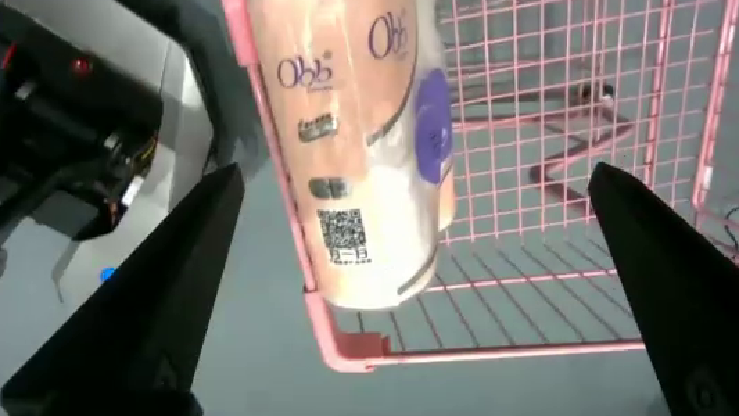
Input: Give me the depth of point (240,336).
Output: That's 49.5 inches.
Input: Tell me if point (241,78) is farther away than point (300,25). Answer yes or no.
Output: Yes.
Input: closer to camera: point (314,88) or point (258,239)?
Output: Point (314,88) is nearer the lens.
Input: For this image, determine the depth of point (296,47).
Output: It's roughly 8.7 inches from the lens.
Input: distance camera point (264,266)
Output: That's 44.9 inches.
